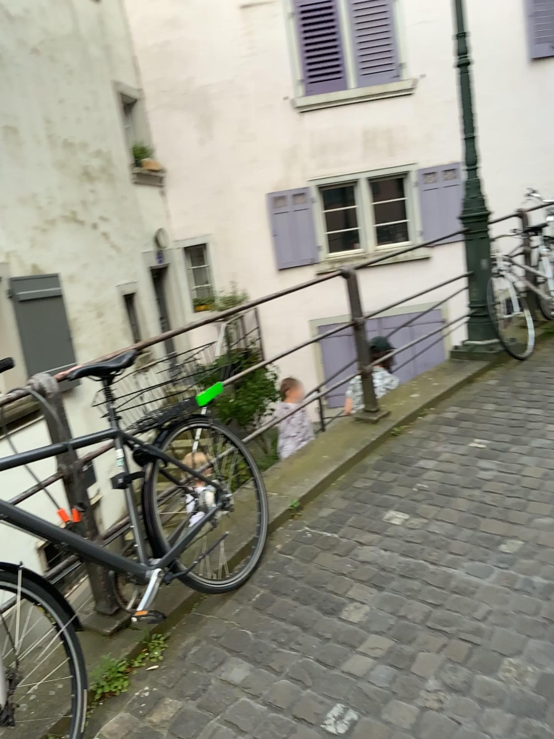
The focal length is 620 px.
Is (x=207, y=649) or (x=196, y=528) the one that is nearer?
(x=207, y=649)

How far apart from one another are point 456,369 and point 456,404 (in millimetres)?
635

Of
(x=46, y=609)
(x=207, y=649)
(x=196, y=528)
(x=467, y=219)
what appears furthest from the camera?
(x=467, y=219)

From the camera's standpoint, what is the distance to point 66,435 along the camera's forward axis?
208cm

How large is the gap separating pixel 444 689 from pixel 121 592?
1.16 metres

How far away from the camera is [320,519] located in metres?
2.81

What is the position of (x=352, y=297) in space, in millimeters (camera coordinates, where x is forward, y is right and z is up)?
(3637, 435, 411)

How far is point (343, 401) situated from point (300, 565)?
1.98 m

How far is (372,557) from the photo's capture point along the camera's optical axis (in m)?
2.49

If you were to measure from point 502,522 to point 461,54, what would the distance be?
3.28 m

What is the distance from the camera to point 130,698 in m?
1.96

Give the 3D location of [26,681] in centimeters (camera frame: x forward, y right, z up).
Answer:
(179, -73, -91)

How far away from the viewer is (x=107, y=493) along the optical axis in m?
2.27

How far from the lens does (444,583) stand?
2264 millimetres

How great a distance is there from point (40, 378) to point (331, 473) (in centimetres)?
163

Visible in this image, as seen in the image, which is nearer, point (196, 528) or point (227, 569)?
point (196, 528)

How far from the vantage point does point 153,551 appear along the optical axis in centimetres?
224

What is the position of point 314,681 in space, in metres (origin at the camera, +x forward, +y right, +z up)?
(1.91, 0.11, -0.97)

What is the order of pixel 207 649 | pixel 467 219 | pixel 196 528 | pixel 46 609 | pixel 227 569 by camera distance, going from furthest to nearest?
pixel 467 219
pixel 227 569
pixel 196 528
pixel 207 649
pixel 46 609

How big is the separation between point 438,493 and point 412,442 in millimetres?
609

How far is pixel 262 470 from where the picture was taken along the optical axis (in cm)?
328

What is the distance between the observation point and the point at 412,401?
13.1ft
